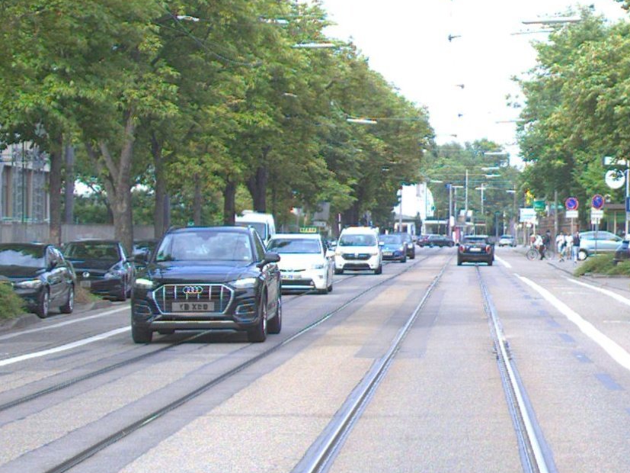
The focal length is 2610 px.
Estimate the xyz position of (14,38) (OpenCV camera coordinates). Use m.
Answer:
(-5.50, -3.60, 48.33)

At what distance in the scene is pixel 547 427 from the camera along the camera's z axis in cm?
2065

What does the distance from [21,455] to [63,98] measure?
123ft

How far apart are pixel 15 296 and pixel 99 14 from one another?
6.63 m

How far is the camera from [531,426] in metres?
20.2

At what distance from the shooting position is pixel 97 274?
6094 centimetres

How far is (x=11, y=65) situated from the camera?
49.0m

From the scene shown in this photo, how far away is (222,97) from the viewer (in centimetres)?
7832

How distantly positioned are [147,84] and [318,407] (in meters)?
43.0

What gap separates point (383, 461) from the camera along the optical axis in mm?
17358

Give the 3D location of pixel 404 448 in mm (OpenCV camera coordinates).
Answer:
(632, 1484, 18409)

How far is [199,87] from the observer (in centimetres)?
6504

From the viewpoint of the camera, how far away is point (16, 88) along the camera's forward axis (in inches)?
1849

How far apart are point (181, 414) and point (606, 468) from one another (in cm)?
580

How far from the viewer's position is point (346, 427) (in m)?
20.2

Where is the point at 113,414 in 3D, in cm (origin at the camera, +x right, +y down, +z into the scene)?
(-167, 147, 2186)
